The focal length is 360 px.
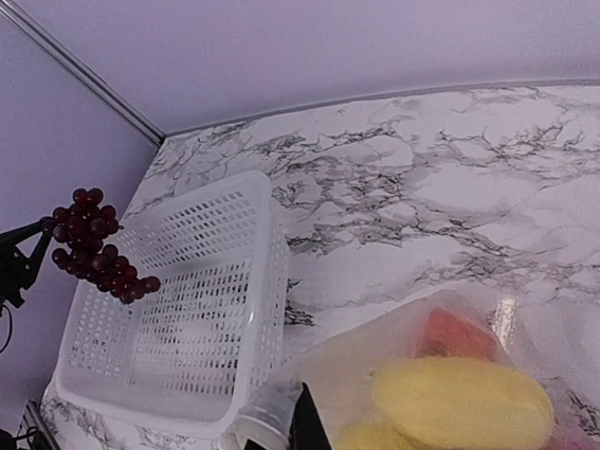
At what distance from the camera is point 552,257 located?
0.894ft

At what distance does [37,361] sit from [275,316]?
2.179 ft

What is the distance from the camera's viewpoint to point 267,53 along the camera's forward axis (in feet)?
1.684

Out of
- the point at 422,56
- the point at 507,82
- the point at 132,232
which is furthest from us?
the point at 132,232

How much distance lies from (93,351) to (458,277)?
481 millimetres

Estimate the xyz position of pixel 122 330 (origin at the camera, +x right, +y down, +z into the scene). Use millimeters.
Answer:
(-274, 166, 504)

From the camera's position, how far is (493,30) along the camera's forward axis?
1.126ft

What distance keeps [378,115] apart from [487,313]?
0.982 ft

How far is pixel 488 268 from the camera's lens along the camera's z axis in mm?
303

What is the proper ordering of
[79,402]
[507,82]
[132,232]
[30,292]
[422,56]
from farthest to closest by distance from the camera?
[30,292] > [132,232] > [422,56] > [507,82] > [79,402]

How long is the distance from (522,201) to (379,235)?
0.509 ft

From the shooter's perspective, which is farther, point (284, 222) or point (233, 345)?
point (284, 222)

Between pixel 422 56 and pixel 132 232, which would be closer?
pixel 422 56

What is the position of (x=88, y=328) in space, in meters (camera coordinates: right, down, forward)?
(-0.301, 0.151, 0.447)

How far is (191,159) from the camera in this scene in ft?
2.262

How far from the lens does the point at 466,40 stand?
1.225ft

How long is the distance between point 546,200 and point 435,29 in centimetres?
23.7

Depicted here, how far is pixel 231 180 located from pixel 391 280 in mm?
202

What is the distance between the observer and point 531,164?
322 mm

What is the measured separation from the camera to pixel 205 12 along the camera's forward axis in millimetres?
467

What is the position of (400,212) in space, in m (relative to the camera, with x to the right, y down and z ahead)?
(0.109, -0.013, 0.385)

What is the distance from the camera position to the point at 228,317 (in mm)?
436

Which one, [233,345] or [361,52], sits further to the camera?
[361,52]
